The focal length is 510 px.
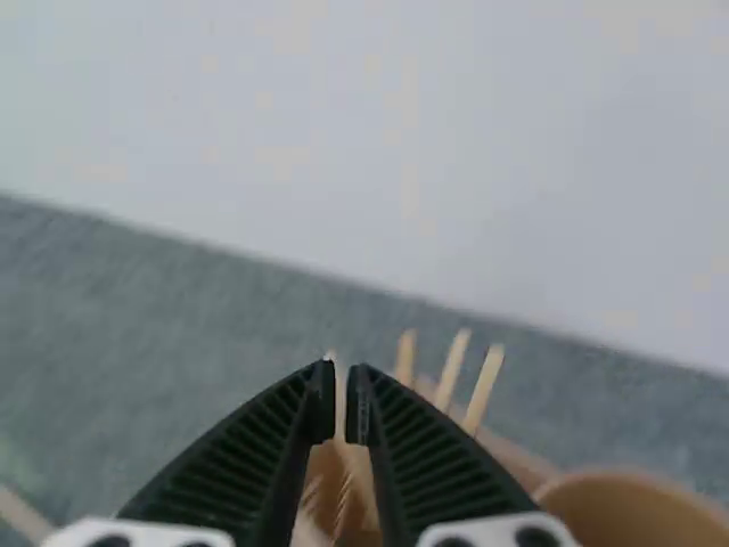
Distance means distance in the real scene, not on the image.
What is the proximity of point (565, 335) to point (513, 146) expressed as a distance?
0.593 feet

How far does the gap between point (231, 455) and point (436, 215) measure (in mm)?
366

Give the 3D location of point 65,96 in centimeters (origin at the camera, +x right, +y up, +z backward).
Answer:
(-26.1, 15.0, -43.3)

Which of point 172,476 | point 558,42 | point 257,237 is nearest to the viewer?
point 172,476

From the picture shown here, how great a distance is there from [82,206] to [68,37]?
0.148m

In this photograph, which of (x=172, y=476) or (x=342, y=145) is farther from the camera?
(x=342, y=145)

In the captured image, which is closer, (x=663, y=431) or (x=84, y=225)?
(x=663, y=431)

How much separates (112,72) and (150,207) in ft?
0.418

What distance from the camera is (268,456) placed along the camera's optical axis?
3.64 inches

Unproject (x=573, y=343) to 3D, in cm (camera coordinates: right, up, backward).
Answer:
(17.5, -6.1, -45.4)

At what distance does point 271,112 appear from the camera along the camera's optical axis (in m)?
0.407

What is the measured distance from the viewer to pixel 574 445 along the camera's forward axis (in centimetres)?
37.7

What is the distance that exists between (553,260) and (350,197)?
0.603 ft

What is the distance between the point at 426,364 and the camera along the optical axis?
1.342 feet

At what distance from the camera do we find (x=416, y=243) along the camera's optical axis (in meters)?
0.462

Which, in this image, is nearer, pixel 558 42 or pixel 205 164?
pixel 558 42

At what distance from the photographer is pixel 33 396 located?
0.334 m

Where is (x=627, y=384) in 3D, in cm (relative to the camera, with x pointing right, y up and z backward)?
(21.0, -9.2, -43.0)

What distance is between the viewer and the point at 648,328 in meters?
0.474

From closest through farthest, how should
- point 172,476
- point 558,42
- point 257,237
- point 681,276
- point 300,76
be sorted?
point 172,476 < point 558,42 < point 300,76 < point 681,276 < point 257,237

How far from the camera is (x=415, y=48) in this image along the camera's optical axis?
1.163 ft

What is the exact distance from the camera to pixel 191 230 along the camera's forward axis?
1.575 feet

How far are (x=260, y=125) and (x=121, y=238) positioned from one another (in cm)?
16.2
